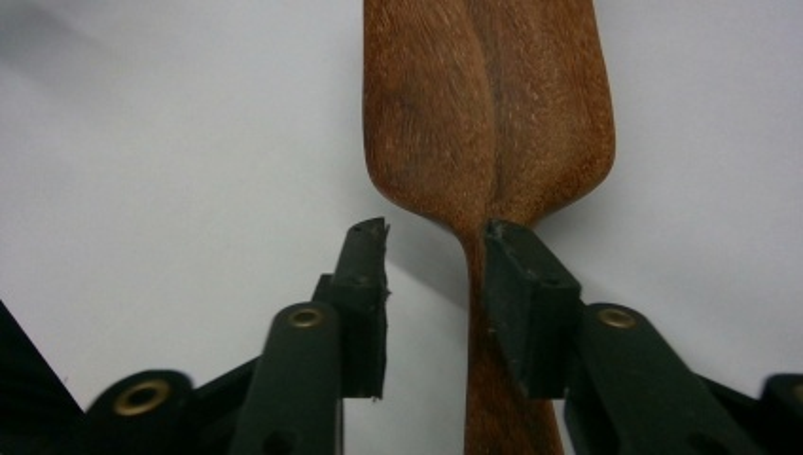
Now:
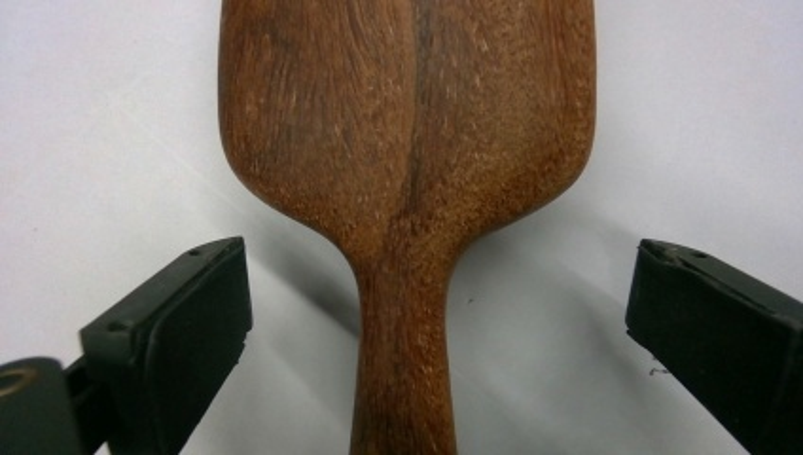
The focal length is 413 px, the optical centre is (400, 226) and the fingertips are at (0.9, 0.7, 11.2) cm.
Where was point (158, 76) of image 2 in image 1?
[302, 139]
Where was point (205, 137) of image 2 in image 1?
[337, 177]
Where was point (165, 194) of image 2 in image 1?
[313, 216]
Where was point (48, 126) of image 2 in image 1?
[232, 177]
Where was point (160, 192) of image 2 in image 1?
[309, 215]
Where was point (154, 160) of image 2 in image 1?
[304, 194]
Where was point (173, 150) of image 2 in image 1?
[316, 187]
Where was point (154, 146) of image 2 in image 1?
[303, 185]
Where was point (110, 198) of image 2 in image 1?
[277, 221]
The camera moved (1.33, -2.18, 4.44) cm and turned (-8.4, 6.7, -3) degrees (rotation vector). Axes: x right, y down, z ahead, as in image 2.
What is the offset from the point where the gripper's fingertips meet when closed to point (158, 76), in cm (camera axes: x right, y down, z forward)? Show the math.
In image 1: (302, 139)
Lens distortion: small
With the camera's turn undone = (302, 139) rotated by (8.4, -6.7, 3) degrees = (250, 62)
Shift in x = 250 − 158 = 92 px
Pixels from centre = 250 − 400 = -150 px
Depth = (focal length × move right − pixels from centre × move ahead) / shift = (413 × 1.33 − (-150) × 4.44) / 92 = (549.29 − (-666)) / 92 = 1215.29 / 92 = 13.2 cm
Right of the camera = (x − centre x) × depth / focal length = (158 − 400) × 13.2 / 413 = -7.7 cm
Down from the camera = (y − centre y) × depth / focal length = (76 − 226) × 13.2 / 413 = -4.8 cm
From the fingertips = (right, down, depth) − fingertips = (-7.7, -4.8, 13.2) − (0.9, 0.7, 11.2) = (-8.6, -5.5, 2.0) cm
Between the fingers? no
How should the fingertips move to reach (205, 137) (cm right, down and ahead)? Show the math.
In image 1: (337, 177)
Lens distortion: small
With the camera's turn undone = (337, 177) rotated by (8.4, -6.7, 3) degrees = (288, 107)
Shift in x = 288 − 205 = 83 px
Pixels from centre = 288 − 400 = -112 px
Depth = (focal length × move right − pixels from centre × move ahead) / shift = (413 × 1.33 − (-112) × 4.44) / 83 = (549.29 − (-497.28)) / 83 = 1046.57 / 83 = 12.6 cm
Right of the camera = (x − centre x) × depth / focal length = (205 − 400) × 12.6 / 413 = -5.9 cm
Down from the camera = (y − centre y) × depth / focal length = (137 − 226) × 12.6 / 413 = -2.7 cm
From the fingertips = (right, down, depth) − fingertips = (-5.9, -2.7, 12.6) − (0.9, 0.7, 11.2) = (-6.8, -3.4, 1.4) cm
Between the fingers? no
